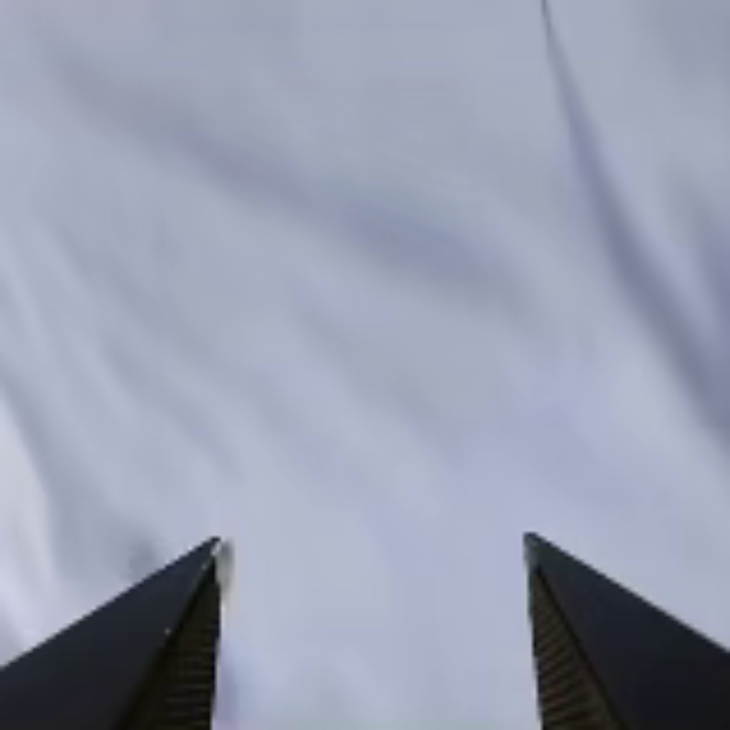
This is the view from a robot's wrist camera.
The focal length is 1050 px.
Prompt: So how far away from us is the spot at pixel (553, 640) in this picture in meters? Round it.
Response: The depth is 0.15 m.

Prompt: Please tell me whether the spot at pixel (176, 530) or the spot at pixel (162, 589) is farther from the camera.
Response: That would be the spot at pixel (176, 530).

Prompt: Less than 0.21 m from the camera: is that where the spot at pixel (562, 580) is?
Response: Yes

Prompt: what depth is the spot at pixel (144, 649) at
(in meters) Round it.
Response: Somewhere near 0.12 m.

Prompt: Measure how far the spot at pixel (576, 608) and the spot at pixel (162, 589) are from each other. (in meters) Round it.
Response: I'd say 0.06 m.

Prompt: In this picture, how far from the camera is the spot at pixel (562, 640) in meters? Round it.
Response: That's 0.14 m.

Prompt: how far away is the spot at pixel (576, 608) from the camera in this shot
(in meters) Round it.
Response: About 0.14 m.

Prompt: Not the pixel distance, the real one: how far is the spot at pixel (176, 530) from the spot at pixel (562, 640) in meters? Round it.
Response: My estimate is 0.20 m.

